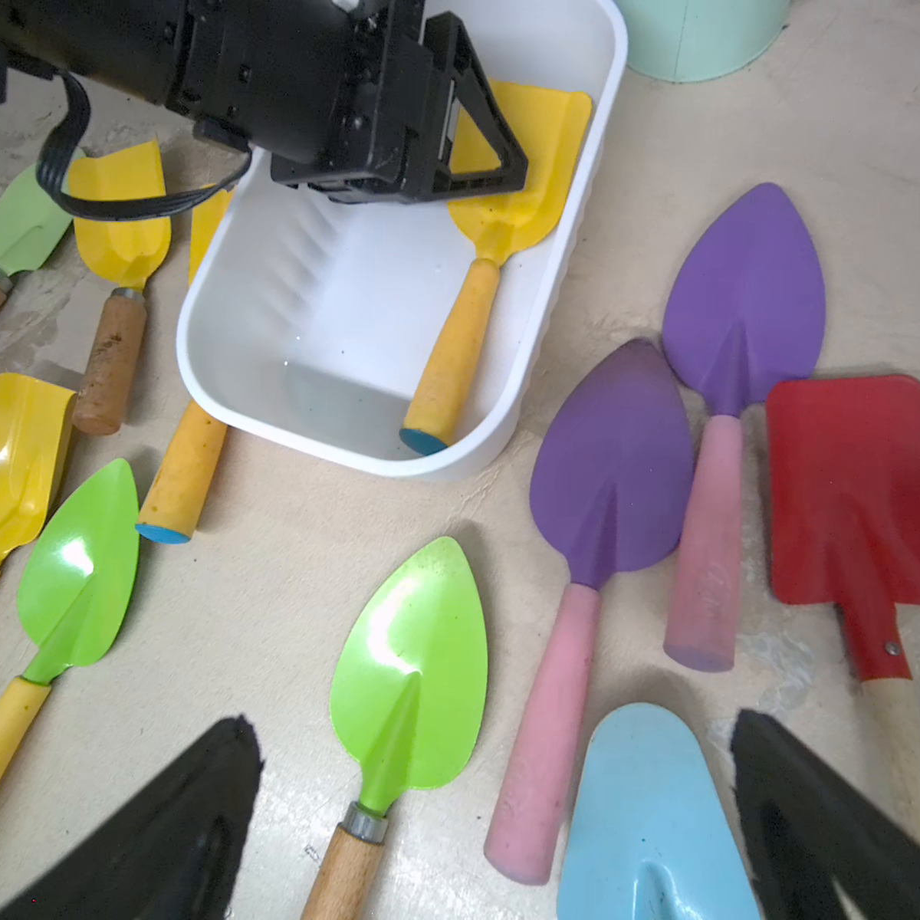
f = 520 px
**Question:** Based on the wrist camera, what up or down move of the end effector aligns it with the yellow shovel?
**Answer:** up: 0.014 m

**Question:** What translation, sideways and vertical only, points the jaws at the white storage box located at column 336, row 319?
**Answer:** left: 0.092 m, up: 0.019 m

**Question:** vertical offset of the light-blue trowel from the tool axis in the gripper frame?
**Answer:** down: 0.128 m

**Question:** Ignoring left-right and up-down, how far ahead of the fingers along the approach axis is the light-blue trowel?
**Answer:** 0.066 m

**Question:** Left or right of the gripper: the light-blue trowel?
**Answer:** right

